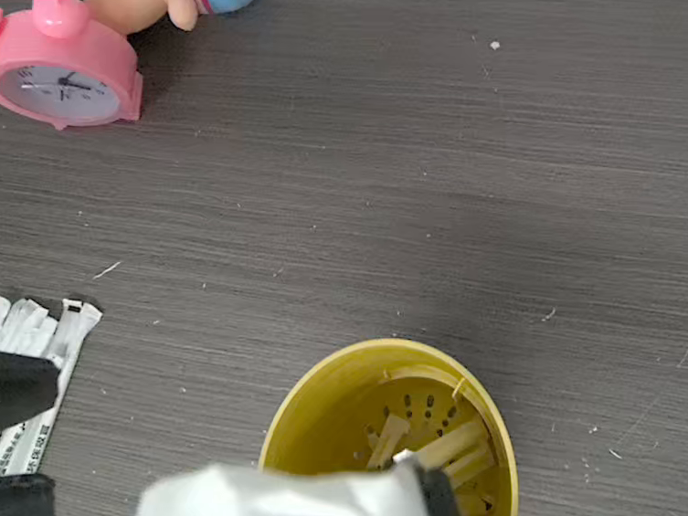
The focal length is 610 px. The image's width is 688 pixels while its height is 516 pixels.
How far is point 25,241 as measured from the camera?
54.6 cm

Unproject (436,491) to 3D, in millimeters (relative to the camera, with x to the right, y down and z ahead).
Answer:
(13, 28, 87)

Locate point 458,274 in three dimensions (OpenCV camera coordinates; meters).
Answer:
(0.085, 0.009, 0.452)

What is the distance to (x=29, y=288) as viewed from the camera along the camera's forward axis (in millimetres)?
534

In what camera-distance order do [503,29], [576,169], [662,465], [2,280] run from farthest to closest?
1. [2,280]
2. [503,29]
3. [576,169]
4. [662,465]

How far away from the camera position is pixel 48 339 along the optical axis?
50.5 centimetres

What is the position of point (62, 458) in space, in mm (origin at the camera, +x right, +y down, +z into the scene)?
(-196, 127, 494)

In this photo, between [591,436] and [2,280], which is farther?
[2,280]

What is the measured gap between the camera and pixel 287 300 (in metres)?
0.479

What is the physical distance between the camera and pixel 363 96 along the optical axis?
504mm

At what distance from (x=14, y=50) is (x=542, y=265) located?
1.337ft

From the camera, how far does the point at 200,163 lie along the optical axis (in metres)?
0.525

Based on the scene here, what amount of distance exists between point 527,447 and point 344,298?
15.8 centimetres

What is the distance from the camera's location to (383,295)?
0.462m

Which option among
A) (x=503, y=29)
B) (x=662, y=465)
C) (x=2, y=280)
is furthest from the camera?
(x=2, y=280)

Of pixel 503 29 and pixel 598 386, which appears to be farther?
pixel 503 29

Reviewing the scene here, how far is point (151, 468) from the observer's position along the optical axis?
1.563 feet

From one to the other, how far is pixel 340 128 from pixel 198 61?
150mm

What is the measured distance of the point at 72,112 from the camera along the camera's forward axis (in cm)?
52.6

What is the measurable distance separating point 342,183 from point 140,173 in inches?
6.85

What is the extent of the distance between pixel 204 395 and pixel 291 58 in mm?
262

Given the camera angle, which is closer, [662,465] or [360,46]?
[662,465]

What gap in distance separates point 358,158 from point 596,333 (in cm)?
21.6
